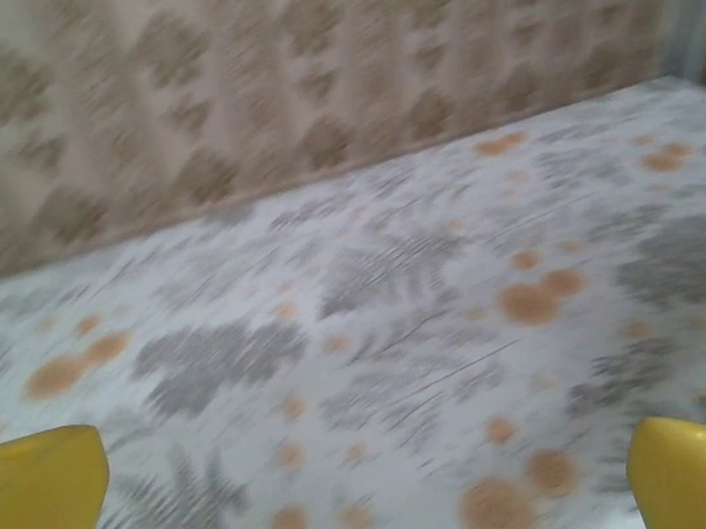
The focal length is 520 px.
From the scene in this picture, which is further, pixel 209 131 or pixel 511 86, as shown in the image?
pixel 511 86

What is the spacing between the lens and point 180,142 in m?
0.539

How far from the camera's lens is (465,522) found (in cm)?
28.6

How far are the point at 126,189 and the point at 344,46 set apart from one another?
0.277 metres

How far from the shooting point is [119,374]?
39.1cm

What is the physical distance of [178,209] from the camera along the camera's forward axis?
578mm

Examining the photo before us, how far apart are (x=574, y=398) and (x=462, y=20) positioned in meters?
0.456

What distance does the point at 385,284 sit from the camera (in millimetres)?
445

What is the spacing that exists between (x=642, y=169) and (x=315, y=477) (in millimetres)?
471

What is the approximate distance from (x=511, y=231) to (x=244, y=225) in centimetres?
26.3

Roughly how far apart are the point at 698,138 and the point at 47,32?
2.242 ft

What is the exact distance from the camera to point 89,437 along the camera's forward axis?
90 millimetres

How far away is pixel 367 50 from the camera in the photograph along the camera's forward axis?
57.2cm

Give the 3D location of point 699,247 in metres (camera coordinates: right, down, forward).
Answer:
(0.301, -0.015, 0.447)

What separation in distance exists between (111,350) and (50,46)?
0.270 meters

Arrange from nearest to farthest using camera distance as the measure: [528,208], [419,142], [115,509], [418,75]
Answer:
[115,509], [528,208], [418,75], [419,142]

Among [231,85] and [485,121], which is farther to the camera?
[485,121]

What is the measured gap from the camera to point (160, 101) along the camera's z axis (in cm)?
50.9

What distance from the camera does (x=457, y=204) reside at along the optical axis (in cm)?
53.1

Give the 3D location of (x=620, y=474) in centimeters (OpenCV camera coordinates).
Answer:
(15.4, 12.1, 29.9)

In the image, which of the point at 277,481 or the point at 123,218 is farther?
the point at 123,218

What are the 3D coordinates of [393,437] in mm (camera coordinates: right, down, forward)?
(25, 109, 331)

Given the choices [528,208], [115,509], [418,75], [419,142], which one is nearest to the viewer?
[115,509]
